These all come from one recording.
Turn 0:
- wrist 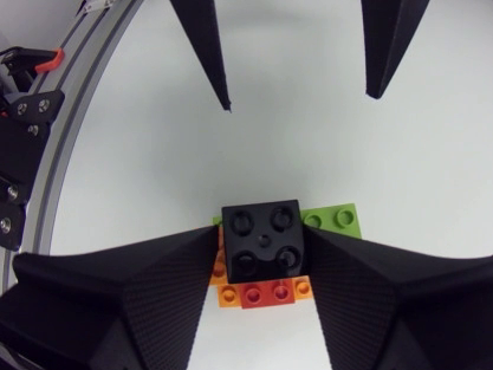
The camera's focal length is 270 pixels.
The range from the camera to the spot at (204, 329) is 17.6cm.
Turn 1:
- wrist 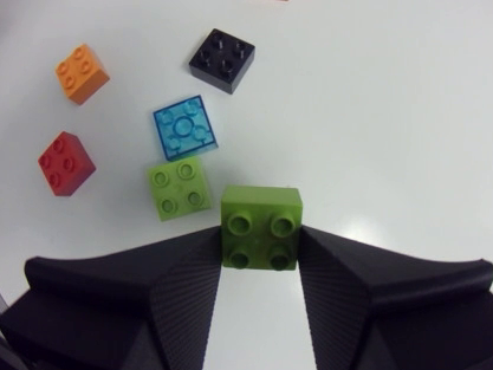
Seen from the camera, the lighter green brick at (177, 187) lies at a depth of 14.9cm.
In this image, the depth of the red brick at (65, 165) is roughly 14.7cm.
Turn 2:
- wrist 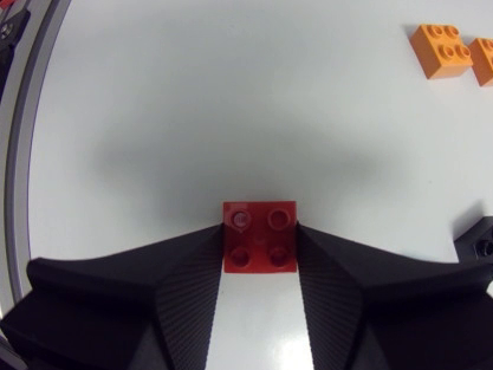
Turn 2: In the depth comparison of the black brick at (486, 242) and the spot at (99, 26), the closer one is the black brick at (486, 242).
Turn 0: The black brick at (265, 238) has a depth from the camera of 13.6cm.
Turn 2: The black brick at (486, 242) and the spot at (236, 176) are 14.2cm apart.
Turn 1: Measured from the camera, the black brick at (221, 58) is 15.3cm away.
